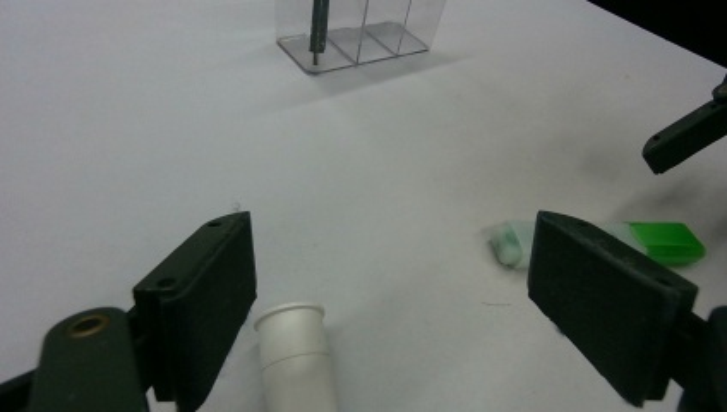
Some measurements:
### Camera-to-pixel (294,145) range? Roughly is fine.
The depth of pixel (294,145) is 22 cm.

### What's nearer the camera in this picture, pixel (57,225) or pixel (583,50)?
Comparing pixel (57,225) and pixel (583,50), the smaller distance from the camera belongs to pixel (57,225).

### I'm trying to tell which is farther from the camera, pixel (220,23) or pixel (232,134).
Of pixel (220,23) and pixel (232,134), the camera is farther from pixel (220,23).

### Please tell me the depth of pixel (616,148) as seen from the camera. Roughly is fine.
The picture puts pixel (616,148) at a depth of 28 cm.

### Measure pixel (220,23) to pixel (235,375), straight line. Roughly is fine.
Taking depth into account, pixel (220,23) and pixel (235,375) are 28 cm apart.

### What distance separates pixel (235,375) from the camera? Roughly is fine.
The z-distance from the camera to pixel (235,375) is 14 cm.

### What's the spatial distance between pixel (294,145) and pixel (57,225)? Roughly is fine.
As the crow flies, pixel (294,145) to pixel (57,225) is 12 cm.

